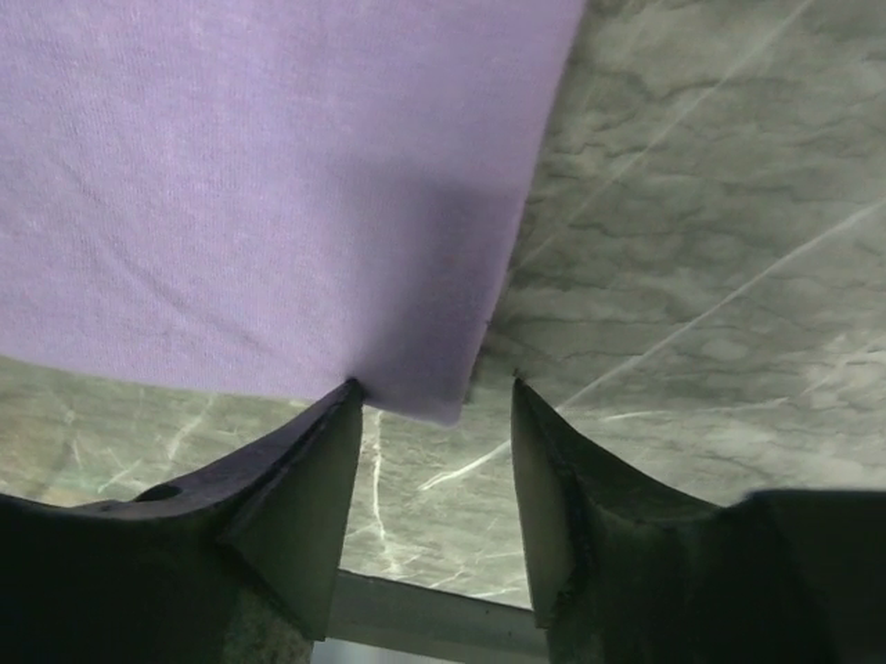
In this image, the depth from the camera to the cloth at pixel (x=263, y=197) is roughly 10.4 centimeters.
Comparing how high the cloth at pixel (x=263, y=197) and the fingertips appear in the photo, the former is higher.
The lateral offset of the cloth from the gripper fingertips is 3.1 centimeters left.
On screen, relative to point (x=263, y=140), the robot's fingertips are lower.
